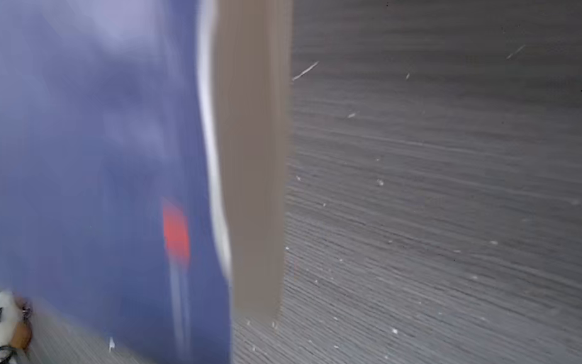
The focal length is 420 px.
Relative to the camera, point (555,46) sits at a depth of 265 mm.
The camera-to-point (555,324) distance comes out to 230 mm.
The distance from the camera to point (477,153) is 268 mm.
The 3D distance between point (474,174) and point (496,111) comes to 37 mm.
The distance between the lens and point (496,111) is 270 mm.
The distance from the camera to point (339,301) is 281 mm.
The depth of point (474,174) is 265 mm.
